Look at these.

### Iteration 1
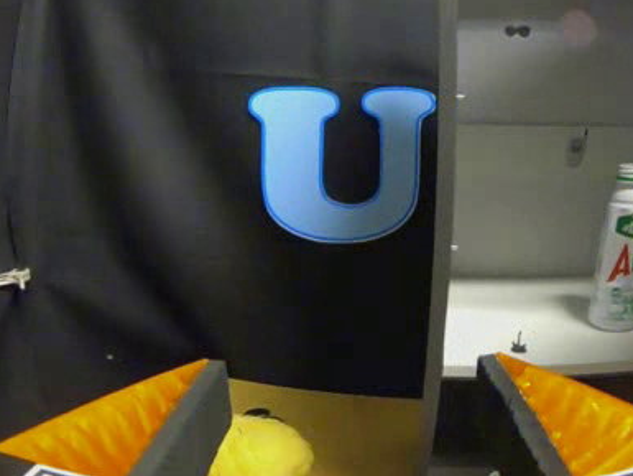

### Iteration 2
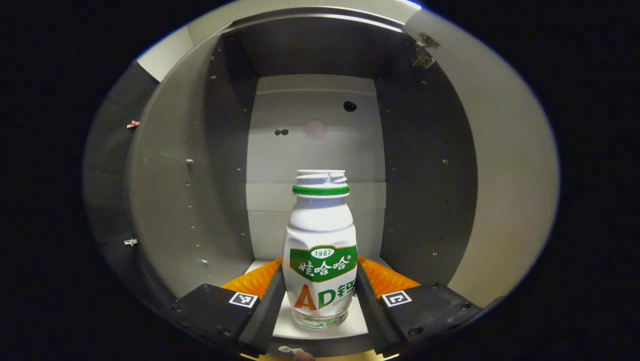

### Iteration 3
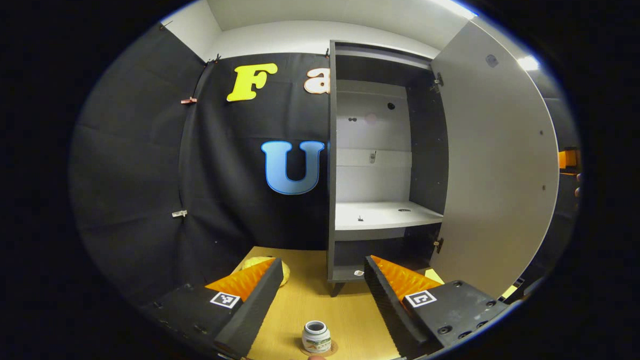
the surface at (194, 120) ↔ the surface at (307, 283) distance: 1.129 meters
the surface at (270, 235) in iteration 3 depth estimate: 0.830 meters
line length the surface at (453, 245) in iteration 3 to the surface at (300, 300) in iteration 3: 0.522 meters
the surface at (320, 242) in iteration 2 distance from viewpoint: 0.093 meters
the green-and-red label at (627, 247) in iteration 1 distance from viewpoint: 0.479 meters
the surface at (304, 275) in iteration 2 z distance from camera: 0.093 meters
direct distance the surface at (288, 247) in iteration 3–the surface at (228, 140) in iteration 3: 0.717 meters
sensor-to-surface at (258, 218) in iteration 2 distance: 0.447 meters
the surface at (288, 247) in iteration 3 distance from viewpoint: 0.842 meters
